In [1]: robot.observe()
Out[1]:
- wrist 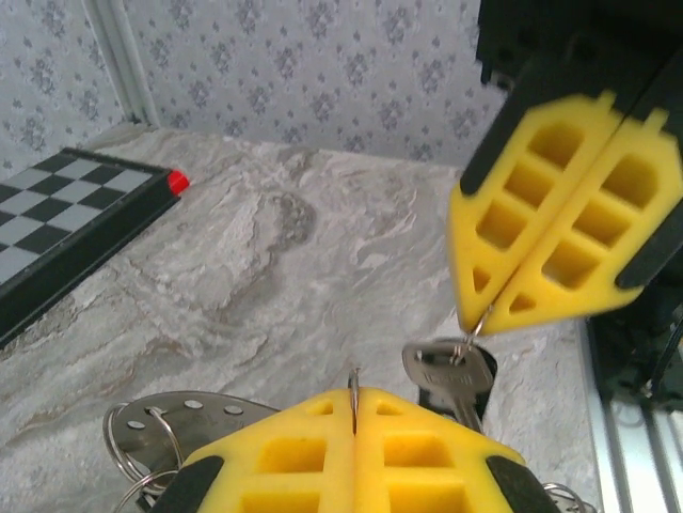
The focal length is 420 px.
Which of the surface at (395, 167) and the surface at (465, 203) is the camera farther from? surface at (395, 167)
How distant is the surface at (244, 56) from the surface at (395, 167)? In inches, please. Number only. 12
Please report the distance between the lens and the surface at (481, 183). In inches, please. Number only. 4
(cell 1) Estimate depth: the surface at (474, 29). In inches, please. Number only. 22
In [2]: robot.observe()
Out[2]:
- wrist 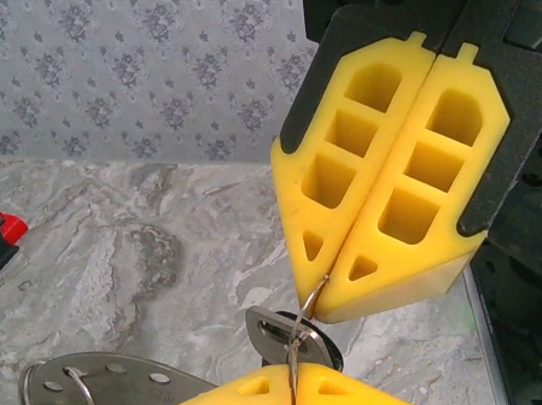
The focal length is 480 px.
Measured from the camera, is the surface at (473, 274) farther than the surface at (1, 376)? yep
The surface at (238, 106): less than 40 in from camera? yep
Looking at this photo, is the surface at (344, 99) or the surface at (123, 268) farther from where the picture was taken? surface at (123, 268)
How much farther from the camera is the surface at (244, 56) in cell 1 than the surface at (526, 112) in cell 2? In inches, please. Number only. 23
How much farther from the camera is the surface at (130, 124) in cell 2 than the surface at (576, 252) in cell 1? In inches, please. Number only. 24
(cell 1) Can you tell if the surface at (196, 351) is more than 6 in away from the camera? yep
